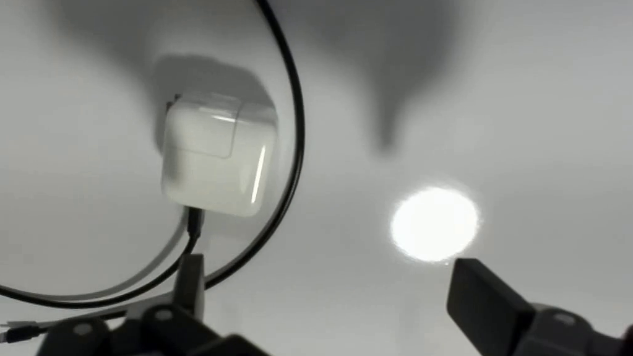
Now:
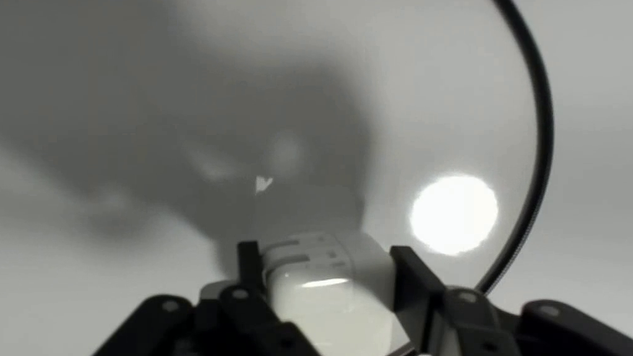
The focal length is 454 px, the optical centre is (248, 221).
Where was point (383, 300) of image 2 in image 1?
moved
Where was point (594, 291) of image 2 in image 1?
[348, 282]
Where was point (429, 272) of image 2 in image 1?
on the gripper
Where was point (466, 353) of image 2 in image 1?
on the gripper
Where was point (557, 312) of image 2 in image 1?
on the gripper
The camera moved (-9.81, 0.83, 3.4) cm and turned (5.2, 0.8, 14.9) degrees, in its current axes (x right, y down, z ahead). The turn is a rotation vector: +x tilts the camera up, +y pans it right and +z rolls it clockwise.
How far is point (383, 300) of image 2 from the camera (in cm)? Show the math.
Same point in image 1: it moved, so can't triangulate
Depth by eye ≈ 15.6 cm
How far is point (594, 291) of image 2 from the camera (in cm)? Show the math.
Same point in image 1: (348, 282)
Lens distortion: small
With the camera's turn undone = (348, 282) rotated by (-5.2, -0.8, -14.9) degrees = (361, 296)
Shift in x = 361 − 594 = -233 px
Pixels from centre = 361 − 248 = 113 px
Depth = (focal length × move right − pixels from centre × move ahead) / shift = (454 × (-9.81) − 113 × 3.4) / (-233) = (-4453.74 − 384.2) / (-233) = -4837.94 / (-233) = 20.8 cm
